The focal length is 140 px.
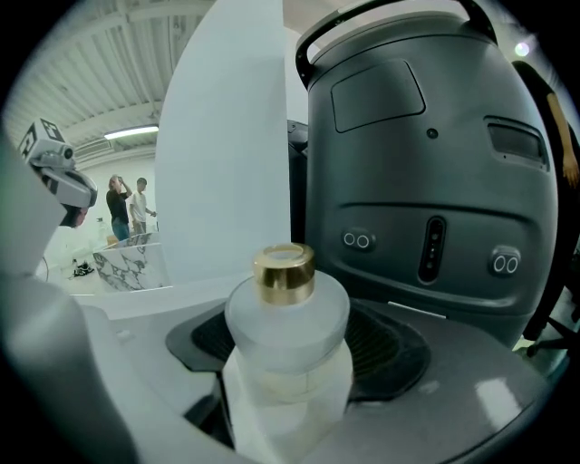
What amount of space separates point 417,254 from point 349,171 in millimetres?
159

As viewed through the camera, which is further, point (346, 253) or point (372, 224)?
point (346, 253)

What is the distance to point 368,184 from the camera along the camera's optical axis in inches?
7.20

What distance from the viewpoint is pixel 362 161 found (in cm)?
18.1

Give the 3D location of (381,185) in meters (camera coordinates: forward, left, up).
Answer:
(0.165, -0.128, 0.064)

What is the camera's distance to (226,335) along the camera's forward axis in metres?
0.064

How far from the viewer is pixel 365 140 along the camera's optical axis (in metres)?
0.169

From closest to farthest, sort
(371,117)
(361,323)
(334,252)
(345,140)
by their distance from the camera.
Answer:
(361,323) < (371,117) < (345,140) < (334,252)

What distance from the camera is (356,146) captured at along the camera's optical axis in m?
0.183

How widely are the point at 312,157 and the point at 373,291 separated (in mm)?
272

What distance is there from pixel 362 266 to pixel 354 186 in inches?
5.26

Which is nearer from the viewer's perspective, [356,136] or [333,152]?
[356,136]

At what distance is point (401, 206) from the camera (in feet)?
0.496

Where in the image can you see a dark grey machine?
[425,171]

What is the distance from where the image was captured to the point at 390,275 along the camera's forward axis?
17.4cm

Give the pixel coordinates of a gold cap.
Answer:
(284, 272)

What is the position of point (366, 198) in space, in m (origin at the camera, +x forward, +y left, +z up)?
(0.190, -0.116, 0.049)

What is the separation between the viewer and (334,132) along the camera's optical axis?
207 millimetres

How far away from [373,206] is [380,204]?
10 millimetres

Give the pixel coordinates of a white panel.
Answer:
(222, 136)
